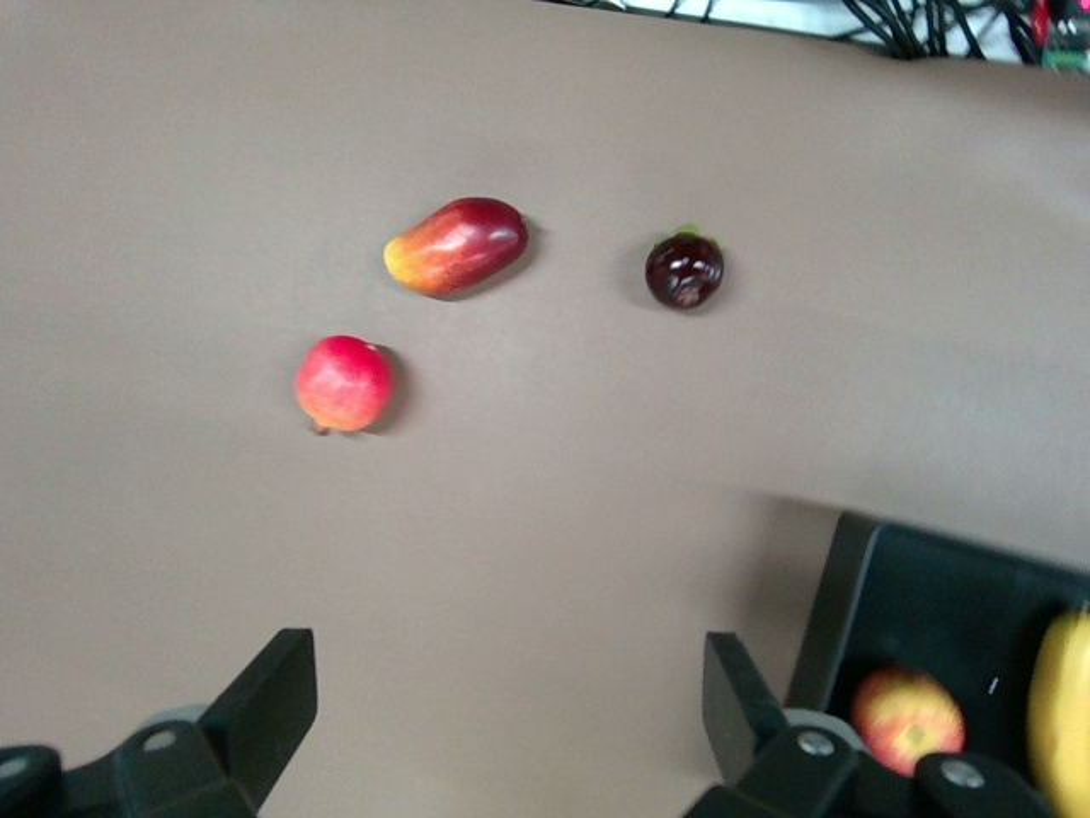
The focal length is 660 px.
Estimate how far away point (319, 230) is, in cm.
59.7
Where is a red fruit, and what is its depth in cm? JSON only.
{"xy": [343, 384], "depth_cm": 52.4}
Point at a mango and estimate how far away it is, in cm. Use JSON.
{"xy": [455, 246], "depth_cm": 52.7}
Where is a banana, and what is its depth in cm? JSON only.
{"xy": [1058, 706], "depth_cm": 48.8}
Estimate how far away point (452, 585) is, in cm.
59.0
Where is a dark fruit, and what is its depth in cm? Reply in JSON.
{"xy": [685, 270], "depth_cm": 50.3}
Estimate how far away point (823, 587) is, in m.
0.530
